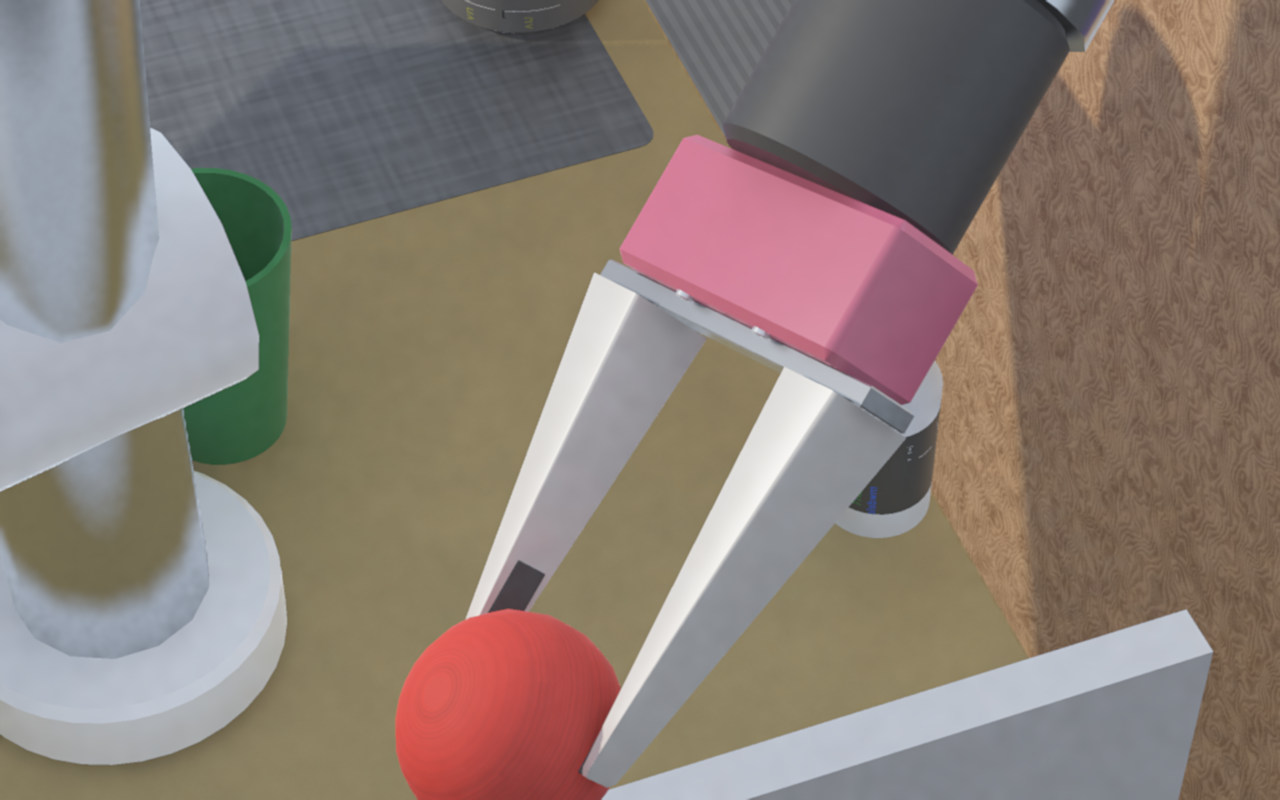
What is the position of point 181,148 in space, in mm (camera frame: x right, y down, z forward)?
(-214, -117, 1387)

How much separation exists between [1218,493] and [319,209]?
0.539 meters

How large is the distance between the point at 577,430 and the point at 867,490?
16.42 inches

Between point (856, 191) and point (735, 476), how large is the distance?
7.9cm

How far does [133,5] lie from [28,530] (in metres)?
0.253

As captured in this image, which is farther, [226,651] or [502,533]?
[226,651]

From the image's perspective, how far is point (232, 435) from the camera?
1241 mm

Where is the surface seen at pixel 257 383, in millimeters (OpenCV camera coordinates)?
(-157, -7, 1223)

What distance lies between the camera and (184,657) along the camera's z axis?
114.4cm

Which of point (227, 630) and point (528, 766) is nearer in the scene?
point (528, 766)

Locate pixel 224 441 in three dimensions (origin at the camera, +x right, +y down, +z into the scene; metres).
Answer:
(-0.174, 0.017, 1.243)

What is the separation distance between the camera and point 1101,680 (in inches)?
40.65

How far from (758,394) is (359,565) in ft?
0.629

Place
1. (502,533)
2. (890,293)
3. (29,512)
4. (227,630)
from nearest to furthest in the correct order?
(890,293) < (502,533) < (29,512) < (227,630)

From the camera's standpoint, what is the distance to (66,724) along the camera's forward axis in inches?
44.49

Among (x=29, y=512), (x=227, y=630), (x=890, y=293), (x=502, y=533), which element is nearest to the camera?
(x=890, y=293)

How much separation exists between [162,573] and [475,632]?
378mm

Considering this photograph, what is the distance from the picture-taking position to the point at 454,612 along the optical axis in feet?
3.949

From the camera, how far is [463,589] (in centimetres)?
121.2

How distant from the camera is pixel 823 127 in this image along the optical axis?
75.8cm

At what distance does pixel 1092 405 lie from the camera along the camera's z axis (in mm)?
1740

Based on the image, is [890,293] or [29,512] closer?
[890,293]

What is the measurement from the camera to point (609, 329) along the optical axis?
2.652 feet
